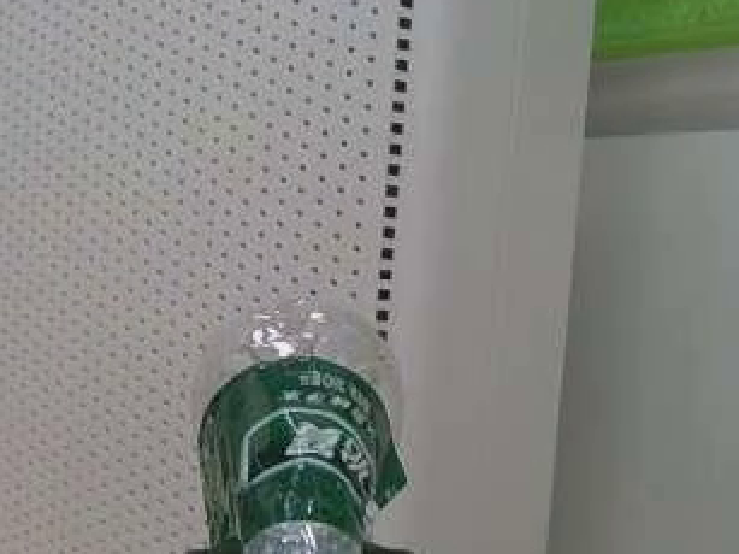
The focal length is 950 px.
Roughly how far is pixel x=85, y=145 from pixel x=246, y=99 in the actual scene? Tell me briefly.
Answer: Around 18.4 cm.
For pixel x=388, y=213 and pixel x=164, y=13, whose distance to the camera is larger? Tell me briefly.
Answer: Pixel x=164, y=13.
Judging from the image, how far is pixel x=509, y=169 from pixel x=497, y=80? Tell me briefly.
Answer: Around 6.8 cm, point to point.
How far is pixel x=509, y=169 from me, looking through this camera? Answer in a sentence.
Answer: Pixel x=509, y=169 sits about 74.2 cm away.
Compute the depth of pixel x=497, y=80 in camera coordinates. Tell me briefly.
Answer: 71.7 cm, roughly.
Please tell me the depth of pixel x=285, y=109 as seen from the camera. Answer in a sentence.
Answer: The depth is 69.8 cm.
